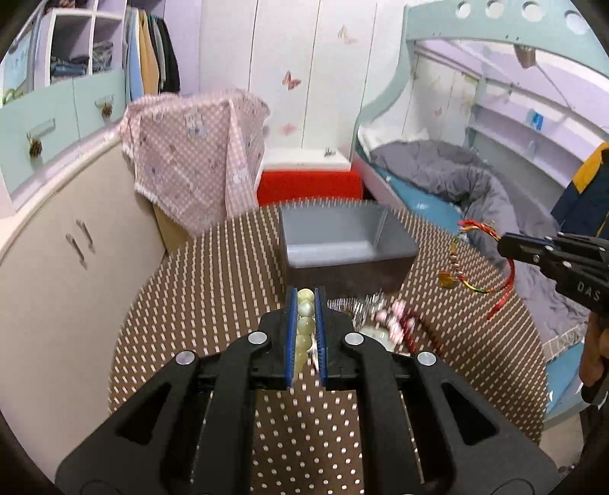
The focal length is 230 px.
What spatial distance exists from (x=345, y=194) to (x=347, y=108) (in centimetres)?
62.7

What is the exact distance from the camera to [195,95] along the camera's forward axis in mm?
1045

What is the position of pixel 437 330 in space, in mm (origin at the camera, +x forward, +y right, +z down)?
(225, 153, 109)

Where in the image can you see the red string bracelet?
[476, 263]

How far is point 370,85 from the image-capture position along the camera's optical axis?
1369mm

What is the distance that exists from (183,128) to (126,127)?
0.248 metres

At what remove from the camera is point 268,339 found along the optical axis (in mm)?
73

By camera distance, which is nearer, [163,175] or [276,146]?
[163,175]

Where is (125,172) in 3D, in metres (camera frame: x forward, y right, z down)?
(0.702, -0.705, -0.249)

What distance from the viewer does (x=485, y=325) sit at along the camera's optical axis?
0.224 m

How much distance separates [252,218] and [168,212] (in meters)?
0.776

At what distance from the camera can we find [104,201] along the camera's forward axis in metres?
0.573

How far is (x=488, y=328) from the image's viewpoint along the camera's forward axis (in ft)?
0.722

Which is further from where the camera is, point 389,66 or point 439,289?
point 389,66

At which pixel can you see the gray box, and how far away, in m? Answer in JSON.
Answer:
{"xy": [343, 244], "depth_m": 0.326}

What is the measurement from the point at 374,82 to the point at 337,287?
1.661 metres

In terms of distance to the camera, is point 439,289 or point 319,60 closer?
point 439,289

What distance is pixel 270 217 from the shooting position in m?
0.373

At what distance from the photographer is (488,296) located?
26.3 cm

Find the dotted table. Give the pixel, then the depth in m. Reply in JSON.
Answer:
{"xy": [228, 274], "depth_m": 0.273}
